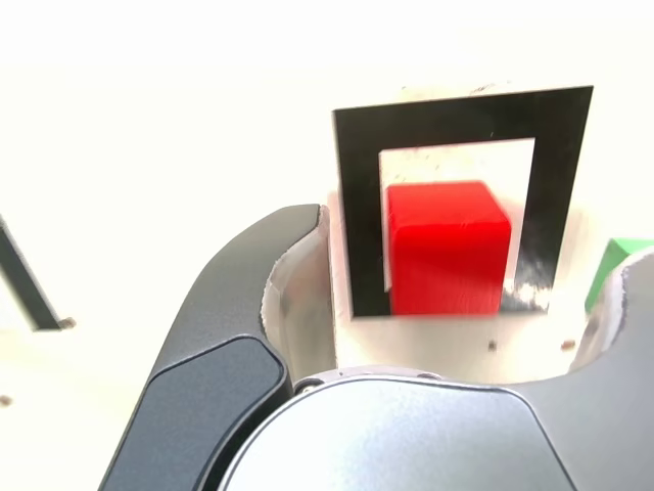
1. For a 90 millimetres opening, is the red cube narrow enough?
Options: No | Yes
Yes
